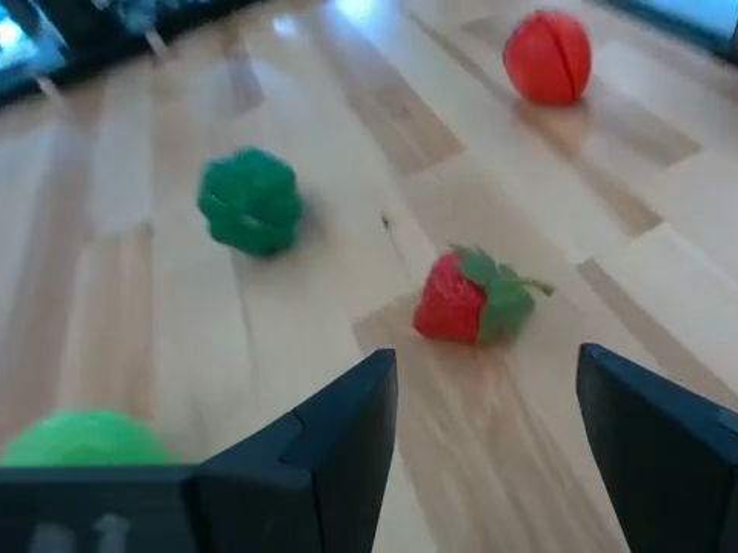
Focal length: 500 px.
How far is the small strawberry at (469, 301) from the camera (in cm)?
18.9
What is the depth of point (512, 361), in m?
0.181
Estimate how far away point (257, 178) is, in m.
0.224
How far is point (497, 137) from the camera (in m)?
0.269
